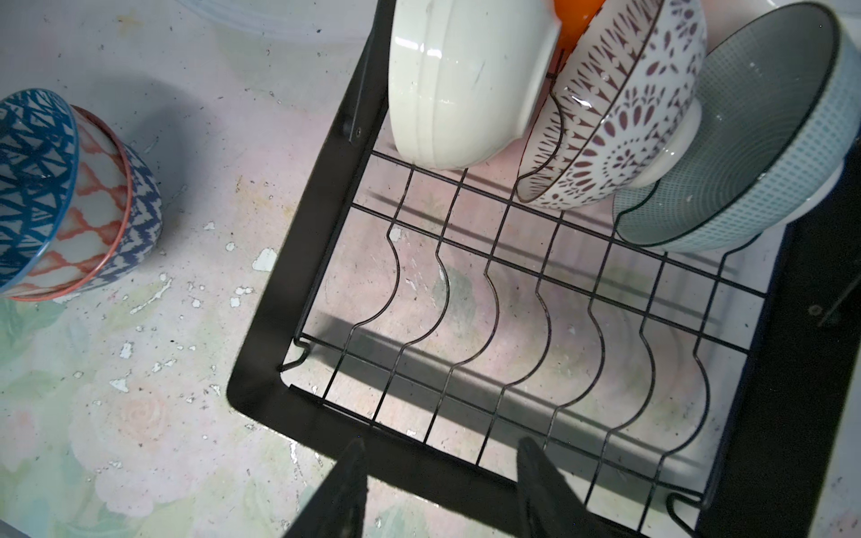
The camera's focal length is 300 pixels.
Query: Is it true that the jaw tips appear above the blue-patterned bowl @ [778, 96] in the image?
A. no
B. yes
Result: A
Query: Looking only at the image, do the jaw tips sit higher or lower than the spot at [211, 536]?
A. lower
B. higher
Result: B
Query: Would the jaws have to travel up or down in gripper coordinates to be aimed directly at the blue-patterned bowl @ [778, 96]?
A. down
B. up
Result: B
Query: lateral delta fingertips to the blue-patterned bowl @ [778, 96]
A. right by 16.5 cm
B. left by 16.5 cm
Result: A
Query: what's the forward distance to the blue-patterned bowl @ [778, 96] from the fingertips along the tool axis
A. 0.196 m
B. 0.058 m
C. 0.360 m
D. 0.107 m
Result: D
